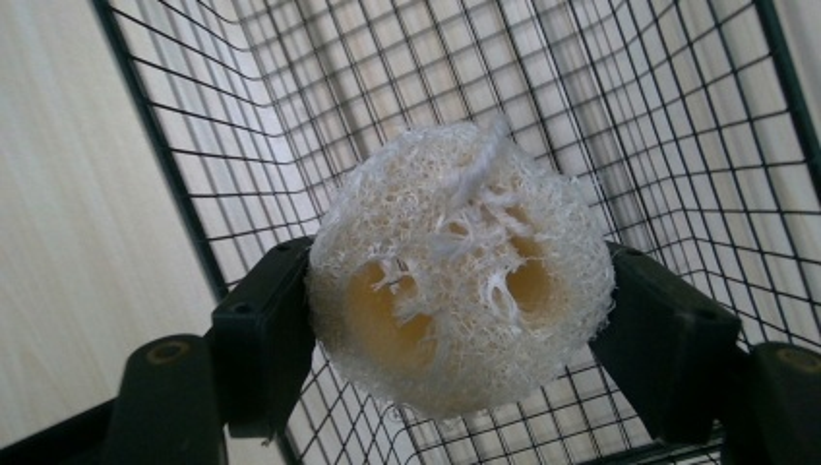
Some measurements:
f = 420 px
Can you tell me which is farther away, the loofah sponge located at (459, 276) or the basket located at (641, 90)?
basket
The loofah sponge located at (459, 276): how wide? Measure in cm. No need to be exact.
5
